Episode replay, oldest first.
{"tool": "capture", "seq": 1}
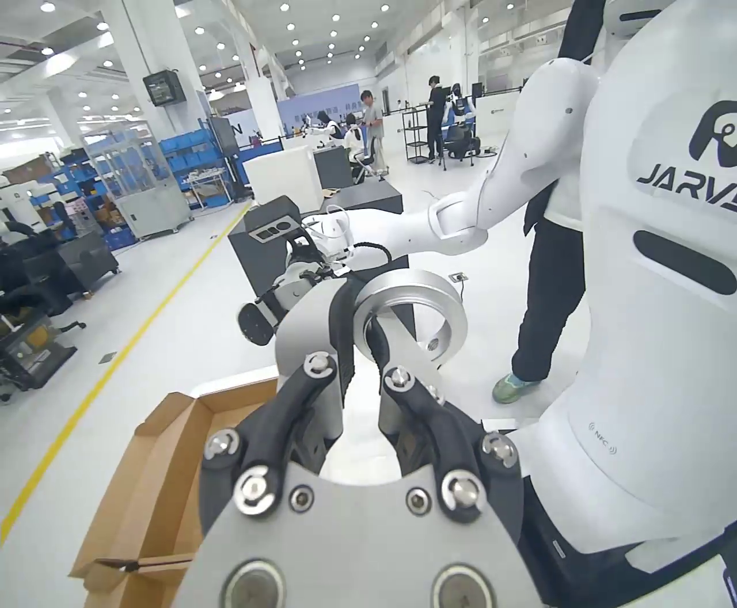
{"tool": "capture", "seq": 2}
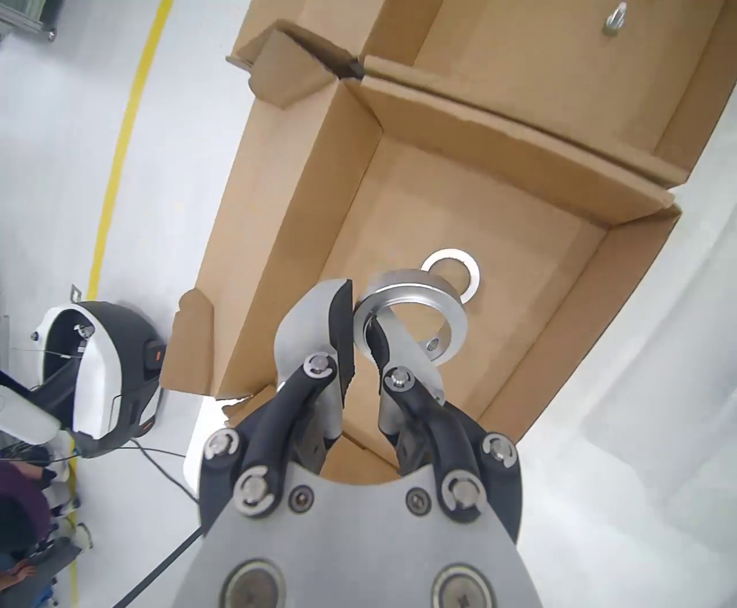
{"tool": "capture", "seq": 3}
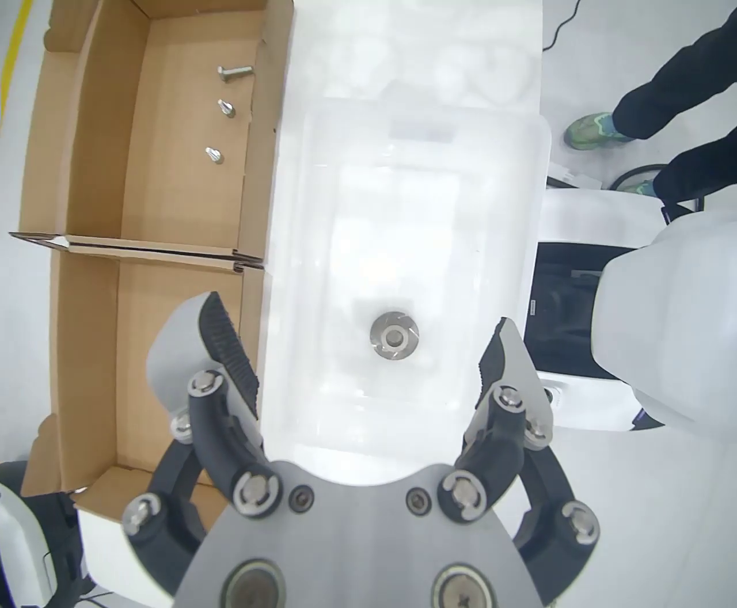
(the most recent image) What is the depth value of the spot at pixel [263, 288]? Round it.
Roughly 1 foot from the viewpoint.
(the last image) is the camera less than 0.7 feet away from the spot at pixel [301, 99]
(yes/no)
No.
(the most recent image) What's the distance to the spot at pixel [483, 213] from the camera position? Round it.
Depth: 1 foot.
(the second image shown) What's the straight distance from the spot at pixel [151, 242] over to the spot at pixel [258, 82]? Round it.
Best guess: 5 feet.
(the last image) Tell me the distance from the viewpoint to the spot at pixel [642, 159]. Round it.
3 feet or so.
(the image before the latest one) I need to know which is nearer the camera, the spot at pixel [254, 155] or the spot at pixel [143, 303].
The spot at pixel [254, 155] is closest.
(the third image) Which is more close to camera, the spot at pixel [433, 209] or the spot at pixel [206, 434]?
The spot at pixel [206, 434] is nearer the lens.
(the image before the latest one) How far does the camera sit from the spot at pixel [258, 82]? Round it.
I'd say 1 foot.
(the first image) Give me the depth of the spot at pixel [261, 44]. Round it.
It's about 19 feet away.
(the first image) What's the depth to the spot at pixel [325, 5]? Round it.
Looks like 18 feet.
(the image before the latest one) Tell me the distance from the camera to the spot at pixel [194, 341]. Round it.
About 1 foot.
